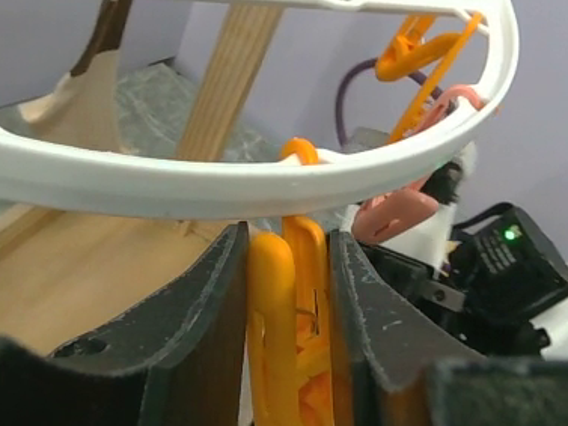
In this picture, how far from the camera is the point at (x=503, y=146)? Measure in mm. 798 millimeters.
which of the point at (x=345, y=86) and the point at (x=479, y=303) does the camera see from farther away The point at (x=345, y=86).
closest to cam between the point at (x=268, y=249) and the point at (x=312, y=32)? The point at (x=268, y=249).
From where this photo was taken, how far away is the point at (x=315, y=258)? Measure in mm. 142 millimeters.
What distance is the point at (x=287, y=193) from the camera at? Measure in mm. 136 millimeters.
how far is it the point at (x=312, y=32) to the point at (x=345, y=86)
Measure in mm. 96 millimeters.
